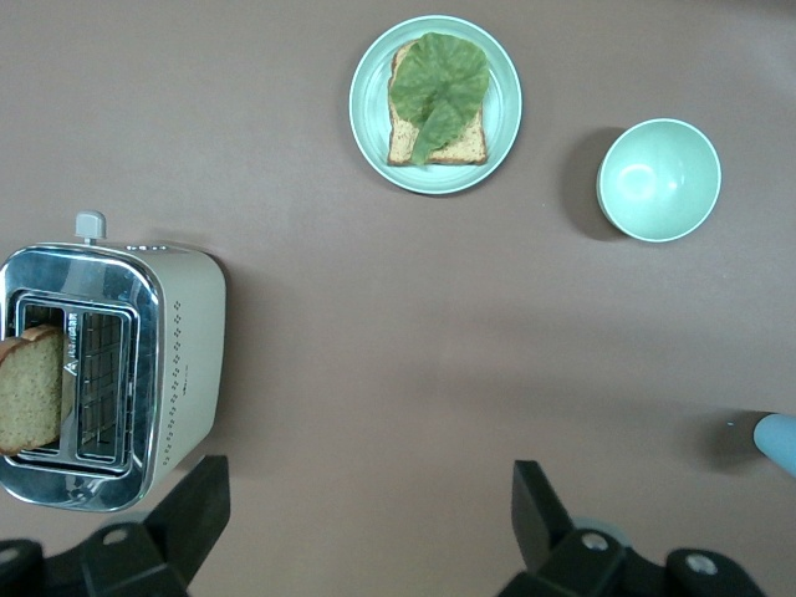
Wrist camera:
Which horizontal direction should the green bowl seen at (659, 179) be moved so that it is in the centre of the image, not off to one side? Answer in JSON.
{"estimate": "left"}

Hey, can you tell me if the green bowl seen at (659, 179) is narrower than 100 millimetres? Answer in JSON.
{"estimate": false}

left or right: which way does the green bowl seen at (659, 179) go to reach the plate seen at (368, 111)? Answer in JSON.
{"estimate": "left"}

